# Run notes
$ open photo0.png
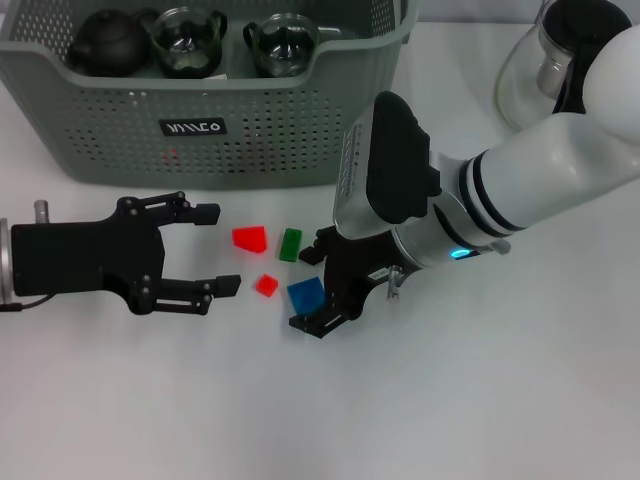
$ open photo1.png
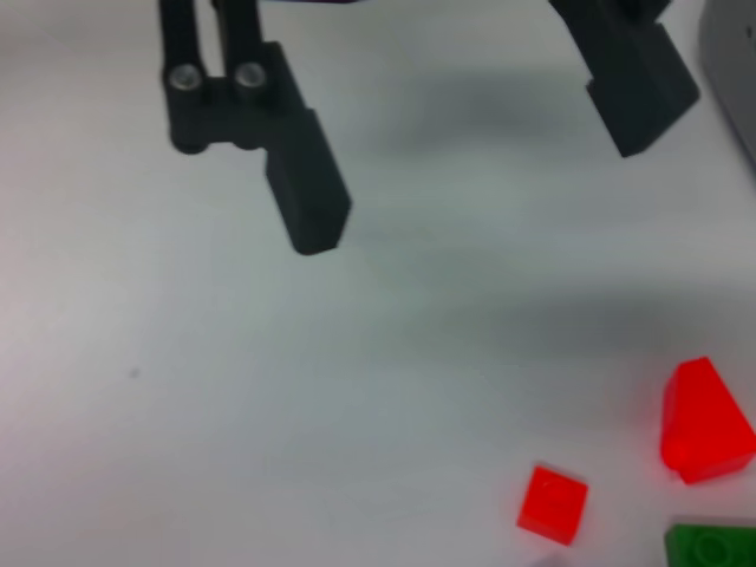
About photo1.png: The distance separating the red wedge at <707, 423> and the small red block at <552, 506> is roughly 5cm.
